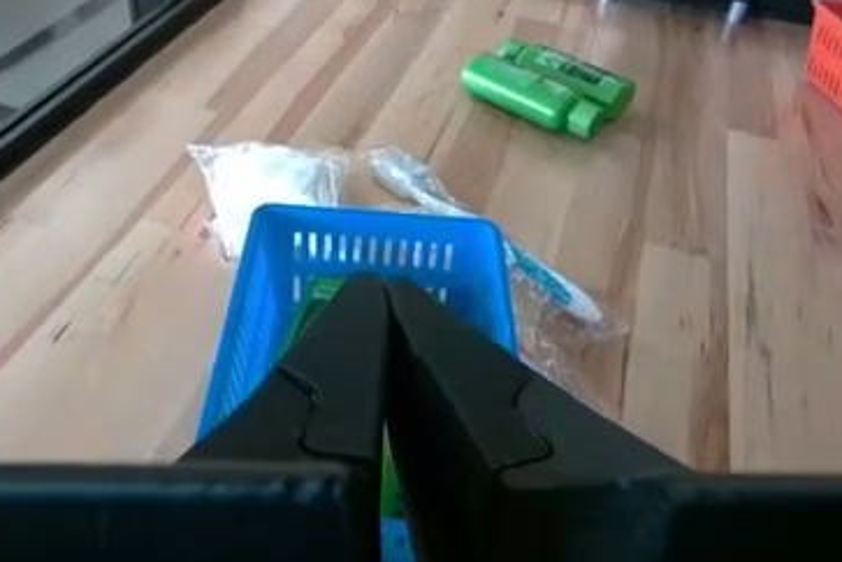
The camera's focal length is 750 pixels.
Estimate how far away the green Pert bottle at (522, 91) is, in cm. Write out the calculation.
True span ≈ 9.9 cm
Opposite edges: (467, 66), (600, 127)
Span in the image = √((600 − 467)² + (127 − 66)²) = 146 px
Depth = focal length × true span / span in the image = 750 × 9.9 / 146 = 50.9 cm
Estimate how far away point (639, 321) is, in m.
0.376
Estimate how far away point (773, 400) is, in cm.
33.8
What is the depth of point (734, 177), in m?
0.471
